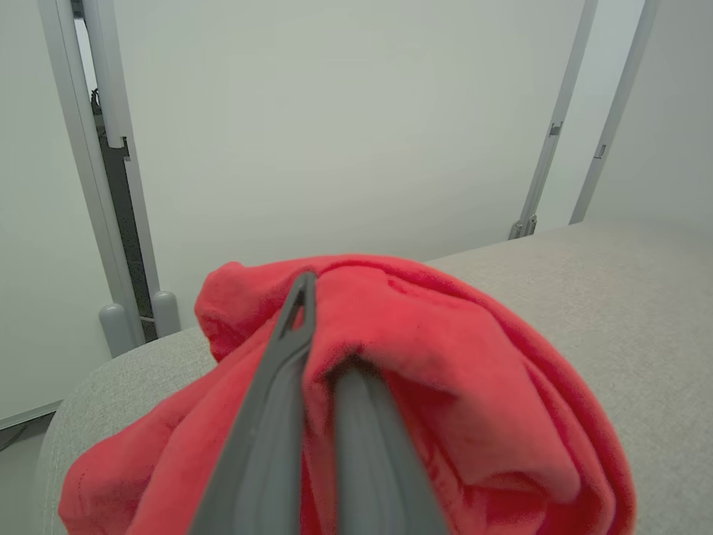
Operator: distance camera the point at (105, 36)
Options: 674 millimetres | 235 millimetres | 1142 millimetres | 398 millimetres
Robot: 398 millimetres
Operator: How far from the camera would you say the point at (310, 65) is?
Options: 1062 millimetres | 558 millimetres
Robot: 558 millimetres
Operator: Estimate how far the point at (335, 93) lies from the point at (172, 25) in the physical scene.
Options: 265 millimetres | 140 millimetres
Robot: 265 millimetres
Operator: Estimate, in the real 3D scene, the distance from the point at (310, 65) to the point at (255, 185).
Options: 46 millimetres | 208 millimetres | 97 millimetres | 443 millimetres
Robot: 208 millimetres
